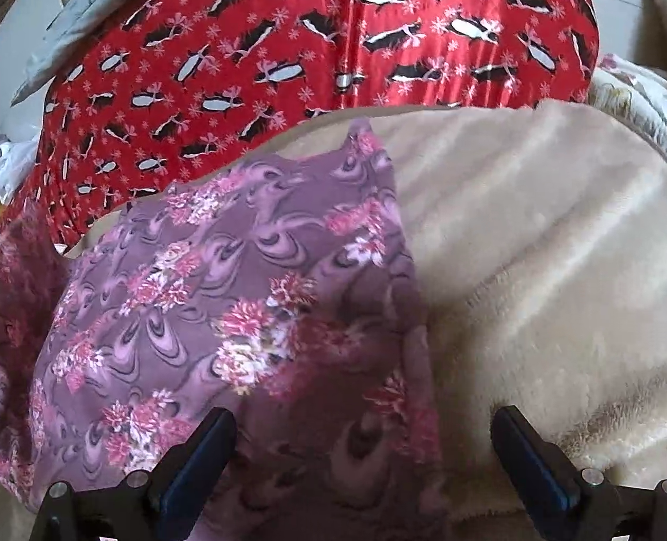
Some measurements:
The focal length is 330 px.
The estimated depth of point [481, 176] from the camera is 16.8 cm.
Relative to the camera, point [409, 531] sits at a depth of 7.0 cm.
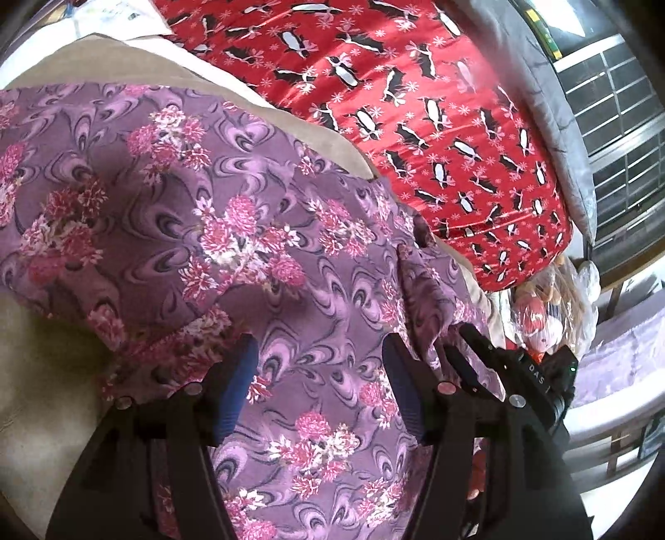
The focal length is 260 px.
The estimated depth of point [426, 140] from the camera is 31.2 cm.
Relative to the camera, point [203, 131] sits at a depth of 13.6 cm.
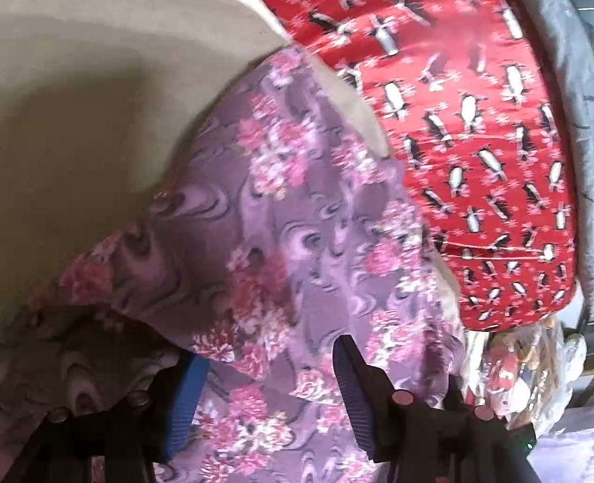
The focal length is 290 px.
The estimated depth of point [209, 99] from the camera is 13.6 cm.
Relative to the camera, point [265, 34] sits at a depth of 17.2 cm.
